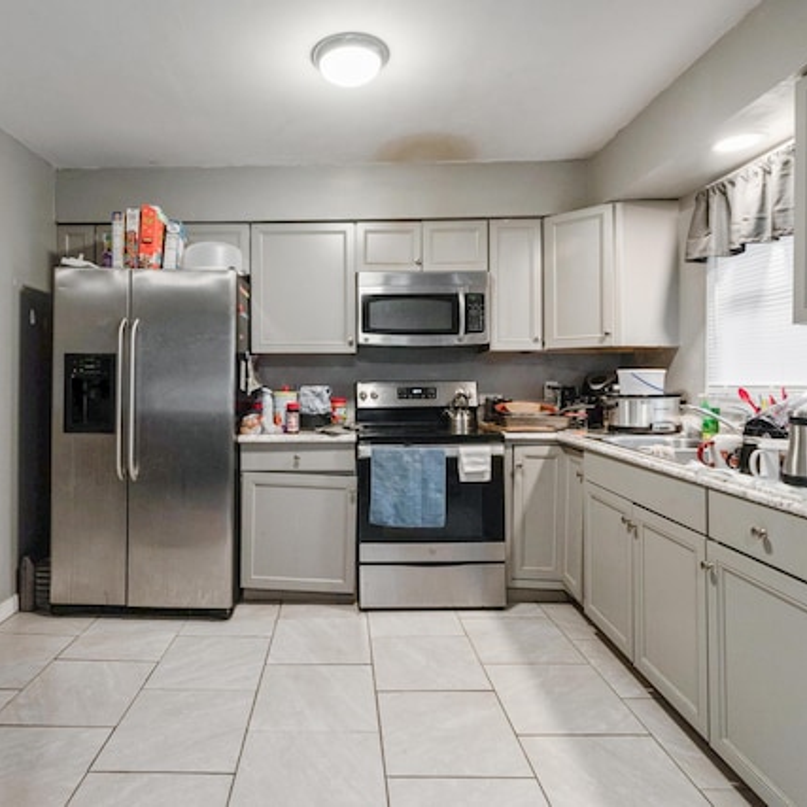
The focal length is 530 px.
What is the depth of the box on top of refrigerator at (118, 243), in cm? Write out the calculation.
Opposite edges: (118, 211), (117, 268)
Real size ~ 29.5 cm
Size in the image = sqrt((118 - 117)**2 + (268 - 211)**2) = 57 px
Depth = focal length * real size / size in the image = 530 * 29.5 / 57 = 274.3 cm
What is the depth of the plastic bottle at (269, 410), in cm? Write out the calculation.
Opposite edges: (267, 387), (269, 434)
Real size ~ 26.2 cm
Size in the image = sqrt((269 - 267)**2 + (434 - 387)**2) = 47 px
Depth = focal length * real size / size in the image = 530 * 26.2 / 47 = 295.4 cm
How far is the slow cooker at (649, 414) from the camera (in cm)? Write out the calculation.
Opposite edges: (608, 414), (680, 414)
Real size ~ 36.4 cm
Size in the image = 680 - 608 = 72 px
Depth = focal length * real size / size in the image = 530 * 36.4 / 72 = 267.9 cm
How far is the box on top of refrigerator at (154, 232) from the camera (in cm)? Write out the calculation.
Opposite edges: (153, 205), (149, 269)
Real size ~ 33.2 cm
Size in the image = sqrt((153 - 149)**2 + (269 - 205)**2) = 64 px
Depth = focal length * real size / size in the image = 530 * 33.2 / 64 = 274.9 cm
